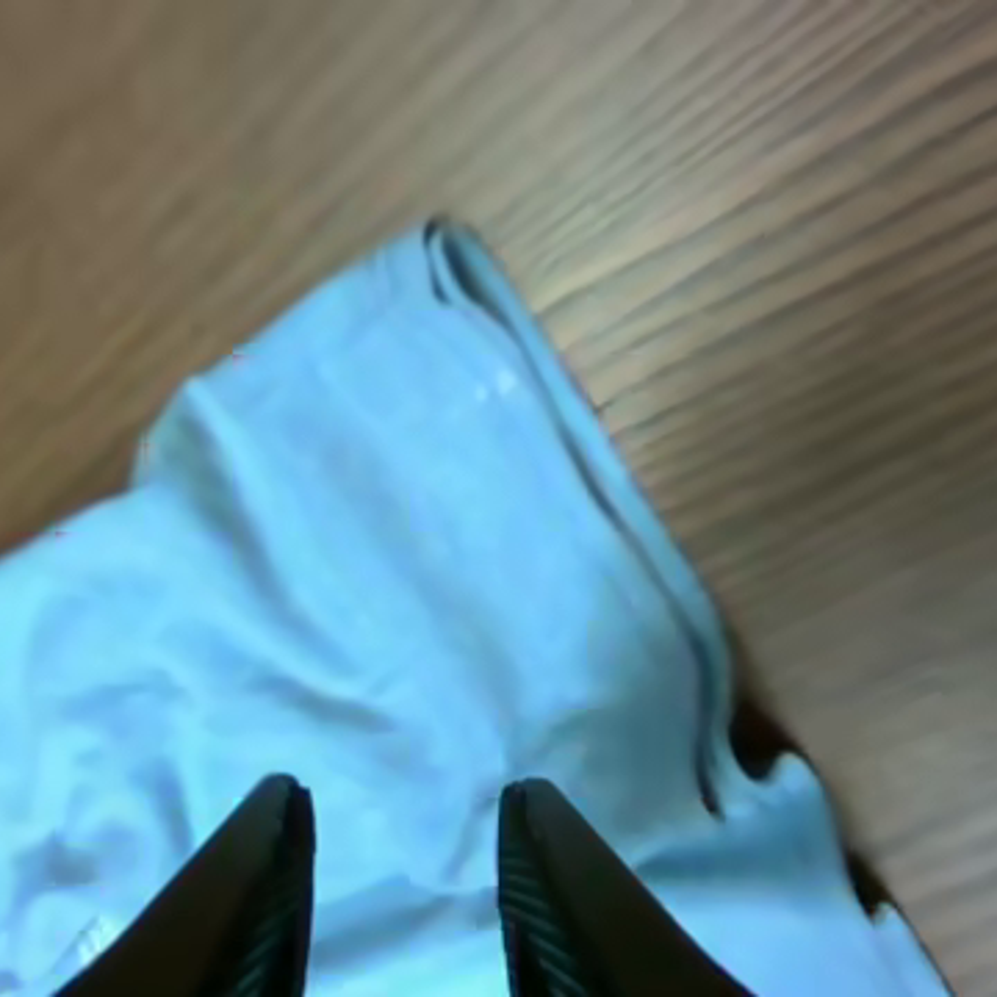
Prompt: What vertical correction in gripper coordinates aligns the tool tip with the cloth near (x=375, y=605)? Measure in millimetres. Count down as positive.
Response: 63

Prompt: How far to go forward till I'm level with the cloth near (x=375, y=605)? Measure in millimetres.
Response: 147

